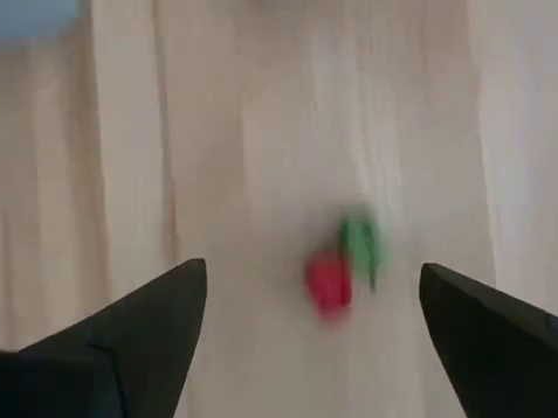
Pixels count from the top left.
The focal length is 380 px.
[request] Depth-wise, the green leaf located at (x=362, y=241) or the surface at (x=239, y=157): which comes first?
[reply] the green leaf located at (x=362, y=241)
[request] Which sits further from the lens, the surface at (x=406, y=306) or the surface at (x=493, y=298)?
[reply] the surface at (x=406, y=306)
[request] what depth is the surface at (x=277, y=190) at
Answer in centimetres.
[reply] ~23 cm
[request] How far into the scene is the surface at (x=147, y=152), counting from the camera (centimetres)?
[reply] ~24 cm
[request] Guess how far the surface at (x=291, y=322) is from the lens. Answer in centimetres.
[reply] ~23 cm
